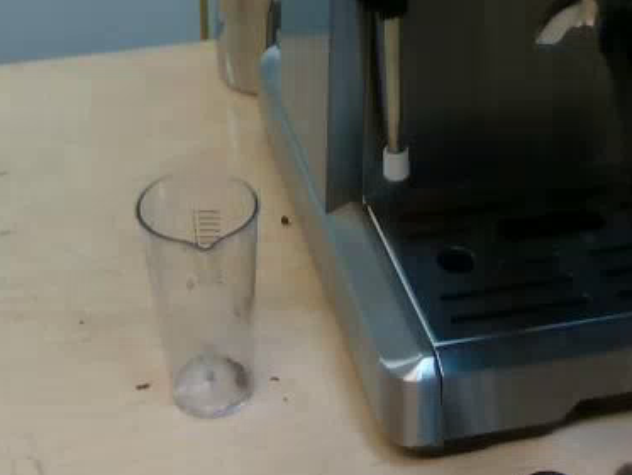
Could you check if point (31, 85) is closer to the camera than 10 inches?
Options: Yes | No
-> No
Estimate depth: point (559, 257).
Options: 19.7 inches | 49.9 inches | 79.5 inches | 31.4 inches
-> 19.7 inches
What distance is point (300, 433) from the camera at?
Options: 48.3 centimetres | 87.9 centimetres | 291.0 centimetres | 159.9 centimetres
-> 48.3 centimetres
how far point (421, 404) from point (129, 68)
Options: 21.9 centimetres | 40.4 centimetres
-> 40.4 centimetres
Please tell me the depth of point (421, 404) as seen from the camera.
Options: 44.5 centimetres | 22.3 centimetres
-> 44.5 centimetres
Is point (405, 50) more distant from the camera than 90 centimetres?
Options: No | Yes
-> No
